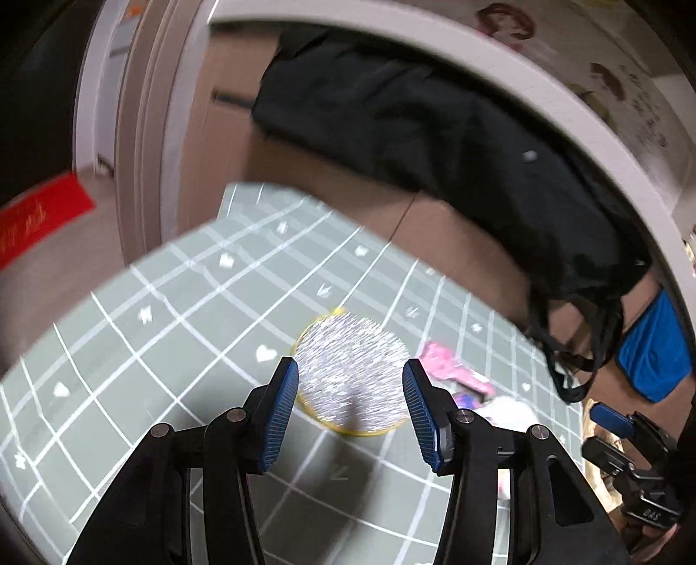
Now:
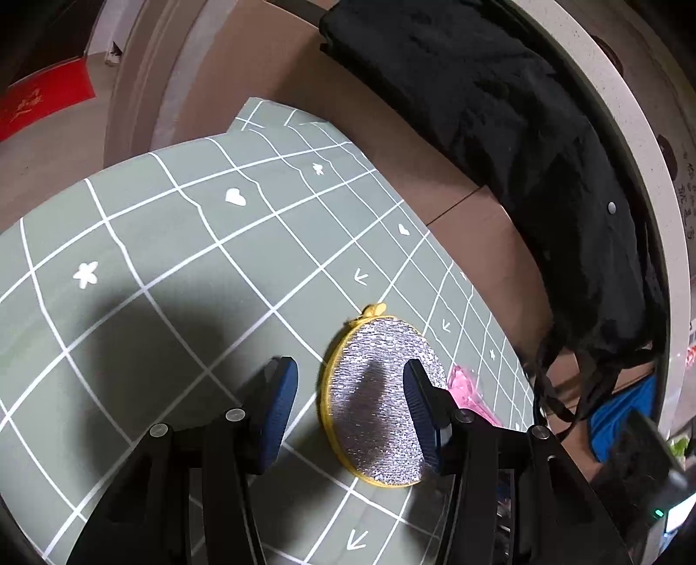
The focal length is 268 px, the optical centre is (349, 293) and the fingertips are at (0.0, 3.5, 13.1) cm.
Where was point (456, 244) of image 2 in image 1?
[417, 246]
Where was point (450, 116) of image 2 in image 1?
[366, 151]
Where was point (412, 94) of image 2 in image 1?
[333, 145]
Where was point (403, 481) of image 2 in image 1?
[378, 428]
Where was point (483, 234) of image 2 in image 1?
[436, 229]
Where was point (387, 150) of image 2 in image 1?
[340, 192]
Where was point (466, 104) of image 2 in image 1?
[374, 136]
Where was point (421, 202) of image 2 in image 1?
[378, 222]
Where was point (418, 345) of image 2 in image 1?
[374, 331]
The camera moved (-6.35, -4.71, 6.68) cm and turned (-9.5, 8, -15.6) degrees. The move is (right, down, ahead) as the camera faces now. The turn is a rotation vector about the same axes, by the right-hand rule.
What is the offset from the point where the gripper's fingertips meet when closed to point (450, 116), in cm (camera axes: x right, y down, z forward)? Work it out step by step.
Same point in image 1: (366, 151)
Lens distortion: too large to triangulate
Depth ≈ 21.2 cm
Right of the camera ≈ 10.2 cm
Down from the camera ≈ -17.9 cm
From the fingertips = (right, down, depth) - fingertips = (10.2, -17.9, 21.2) - (0.0, 3.5, 13.1) = (10.2, -21.4, 8.1) cm
If I closed now, would that point be between the fingertips? no
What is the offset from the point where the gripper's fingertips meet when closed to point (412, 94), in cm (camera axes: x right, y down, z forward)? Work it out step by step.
Same point in image 1: (333, 145)
Lens distortion: too large to triangulate
Depth ≈ 20.7 cm
Right of the camera ≈ 6.3 cm
Down from the camera ≈ -20.0 cm
From the fingertips = (right, down, depth) - fingertips = (6.3, -20.0, 20.7) - (0.0, 3.5, 13.1) = (6.3, -23.5, 7.6) cm
If I closed now, would that point be between the fingertips? no
